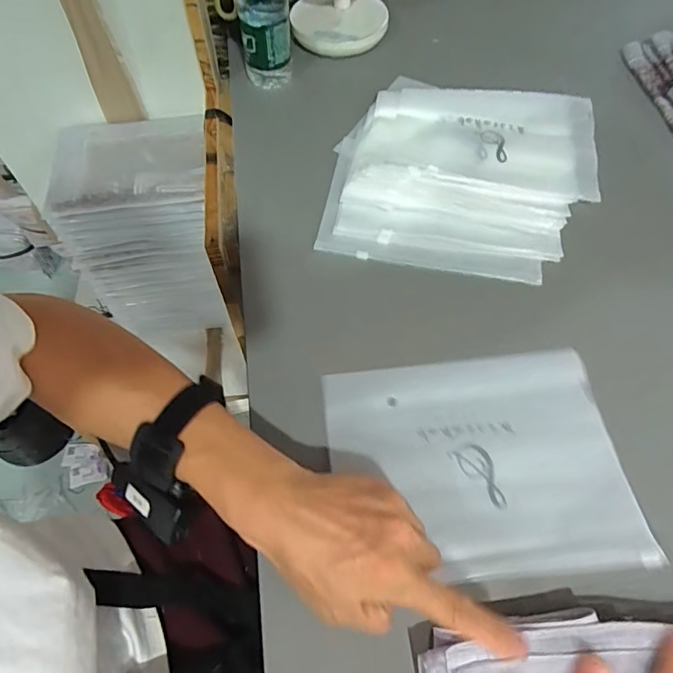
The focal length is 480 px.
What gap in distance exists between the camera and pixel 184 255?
27.46 inches

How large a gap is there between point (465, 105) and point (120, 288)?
562 mm

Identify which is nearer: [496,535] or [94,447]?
[496,535]

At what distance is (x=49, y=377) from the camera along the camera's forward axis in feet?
1.056

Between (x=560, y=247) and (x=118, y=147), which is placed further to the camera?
(x=118, y=147)

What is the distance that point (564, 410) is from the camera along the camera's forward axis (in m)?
0.409

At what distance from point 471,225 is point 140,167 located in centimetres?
43.2

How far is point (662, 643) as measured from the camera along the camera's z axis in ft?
1.014

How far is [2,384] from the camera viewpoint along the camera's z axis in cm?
28.4

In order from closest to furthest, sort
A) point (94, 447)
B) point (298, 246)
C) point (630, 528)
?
point (630, 528) → point (298, 246) → point (94, 447)

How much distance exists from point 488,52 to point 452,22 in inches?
2.74

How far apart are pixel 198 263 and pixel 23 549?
480 millimetres

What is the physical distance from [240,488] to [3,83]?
29.63 inches

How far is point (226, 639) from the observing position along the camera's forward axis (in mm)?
432

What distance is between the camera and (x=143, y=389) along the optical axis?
321mm

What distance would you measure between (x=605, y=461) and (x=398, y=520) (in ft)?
0.644

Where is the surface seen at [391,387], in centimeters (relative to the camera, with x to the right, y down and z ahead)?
(4.7, 4.4, 41.5)

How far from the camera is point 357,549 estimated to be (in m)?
0.291

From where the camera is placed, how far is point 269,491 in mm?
308

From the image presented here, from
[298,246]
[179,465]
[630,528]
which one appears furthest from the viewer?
[298,246]

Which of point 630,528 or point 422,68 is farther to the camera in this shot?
point 422,68

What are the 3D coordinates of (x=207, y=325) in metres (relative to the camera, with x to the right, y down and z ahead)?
(-0.235, -0.021, 0.870)

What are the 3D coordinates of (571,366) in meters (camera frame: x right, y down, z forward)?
(0.206, 0.027, 0.425)
